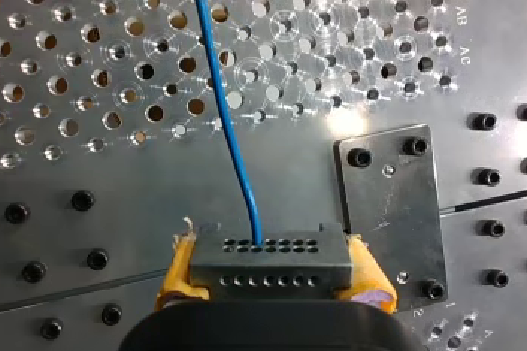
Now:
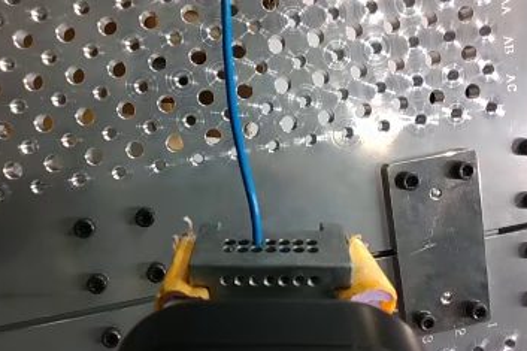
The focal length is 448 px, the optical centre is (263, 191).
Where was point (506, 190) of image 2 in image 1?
[461, 166]
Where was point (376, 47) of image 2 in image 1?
[325, 18]
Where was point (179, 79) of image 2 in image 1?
[116, 52]
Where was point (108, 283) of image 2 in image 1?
[45, 271]
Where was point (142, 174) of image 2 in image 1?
[77, 153]
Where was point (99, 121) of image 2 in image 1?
[29, 98]
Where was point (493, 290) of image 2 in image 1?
[450, 269]
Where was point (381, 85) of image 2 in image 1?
[331, 59]
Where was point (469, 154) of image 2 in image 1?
[423, 130]
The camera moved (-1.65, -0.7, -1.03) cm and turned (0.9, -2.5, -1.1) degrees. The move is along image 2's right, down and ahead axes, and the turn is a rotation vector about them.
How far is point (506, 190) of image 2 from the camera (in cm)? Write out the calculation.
In image 1: (461, 166)
Lens distortion: small
Corrected for the turn = (461, 166) rotated by (-0.9, 2.5, 1.1) degrees = (485, 177)
Shift in x = 485 - 506 = -21 px
Pixels from centre = 485 - 263 = 222 px
Depth = (focal length * move right - pixels from centre * move ahead) / shift = (448 * (-1.65) - 222 * (-1.03)) / (-21) = (-739.2 - (-228.66)) / (-21) = -510.54 / (-21) = 24.3 cm
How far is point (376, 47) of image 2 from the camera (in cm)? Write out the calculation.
In image 1: (325, 18)
Lens distortion: small
Corrected for the turn = (325, 18) rotated by (-0.9, 2.5, 1.1) degrees = (348, 26)
Shift in x = 348 - 376 = -28 px
Pixels from centre = 348 - 263 = 85 px
Depth = (focal length * move right - pixels from centre * move ahead) / shift = (448 * (-1.65) - 85 * (-1.03)) / (-28) = (-739.2 - (-87.55)) / (-28) = -651.65 / (-28) = 23.3 cm
